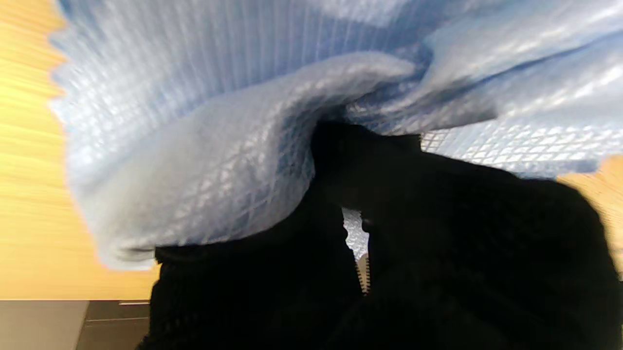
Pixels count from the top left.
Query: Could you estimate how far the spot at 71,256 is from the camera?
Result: Roughly 20.3cm.
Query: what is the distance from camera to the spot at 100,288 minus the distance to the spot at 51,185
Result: That's about 17.8cm.
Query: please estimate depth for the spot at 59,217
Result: Somewhere near 14.9cm.
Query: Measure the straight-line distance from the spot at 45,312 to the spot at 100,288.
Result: It comes to 23.8cm.
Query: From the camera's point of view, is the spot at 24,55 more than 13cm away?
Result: Nope.
